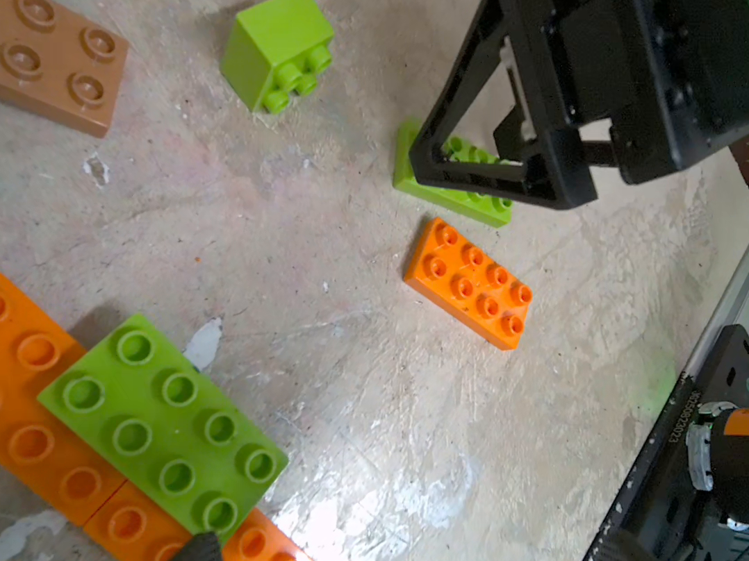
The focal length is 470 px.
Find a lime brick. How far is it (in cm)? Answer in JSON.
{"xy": [146, 409], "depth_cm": 13.3}
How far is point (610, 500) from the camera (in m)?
0.255
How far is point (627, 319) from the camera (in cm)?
29.0
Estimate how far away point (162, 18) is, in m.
0.174
